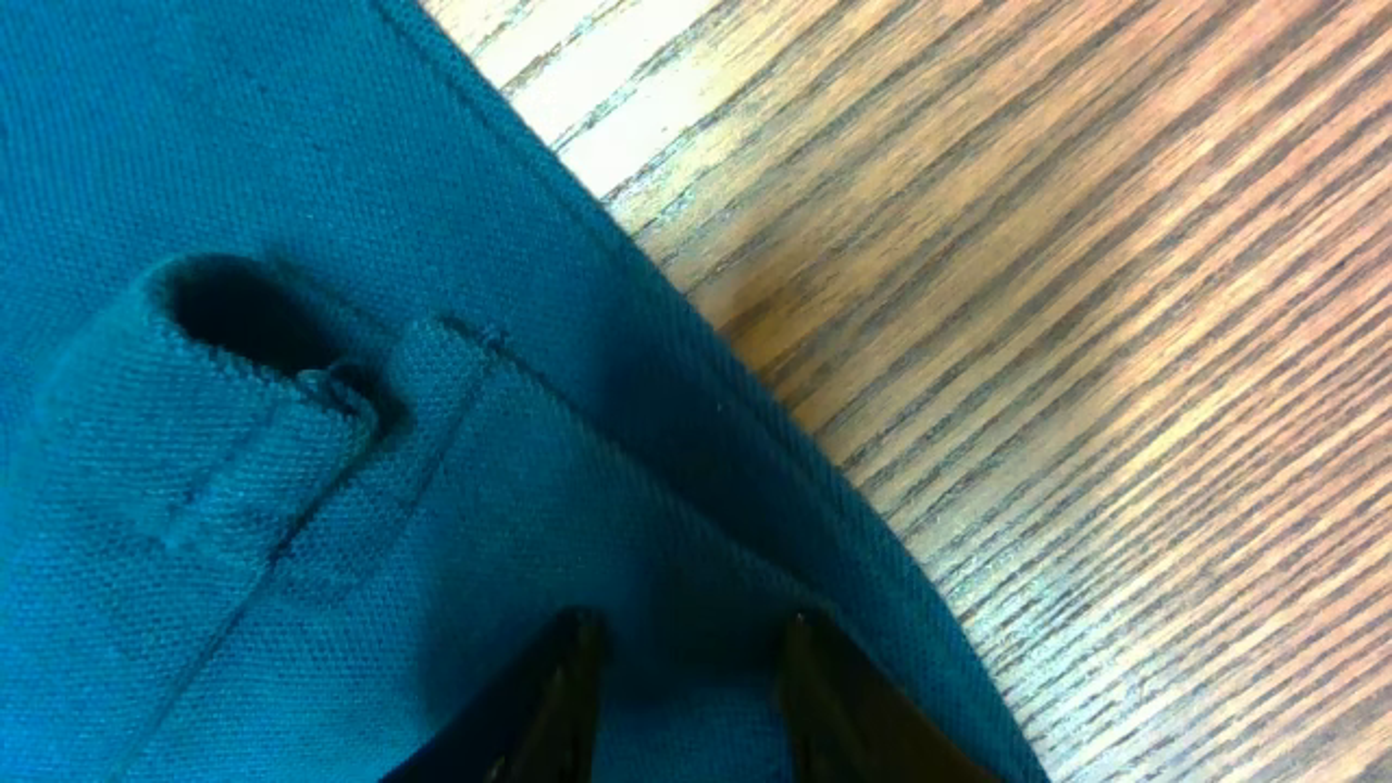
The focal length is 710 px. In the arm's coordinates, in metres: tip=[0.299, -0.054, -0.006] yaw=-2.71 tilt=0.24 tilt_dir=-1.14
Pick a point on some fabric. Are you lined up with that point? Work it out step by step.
Fabric: at (388, 427)
Spot straight below the gripper: (688, 647)
Offset right in the picture: about -0.039 m
Offset up in the picture: about 0.030 m
Picture right, in the arm's axes = (cos(yaw), sin(yaw)) = (cos(-2.71), sin(-2.71)) = (-0.908, -0.418)
Picture up, in the arm's axes = (-sin(yaw), cos(yaw)) = (0.418, -0.908)
Move = offset right * picture right + offset up * picture up = -0.039 * (-0.908, -0.418) + 0.030 * (0.418, -0.908) = (0.048, -0.011) m
Target = tip + move = (0.299, -0.054) + (0.048, -0.011) = (0.347, -0.065) m
Length of the move = sqrt(0.048^2 + (-0.011)^2) = 0.049 m
Lined up (within 0.02 m)? 0.049 >= 0.02, so no
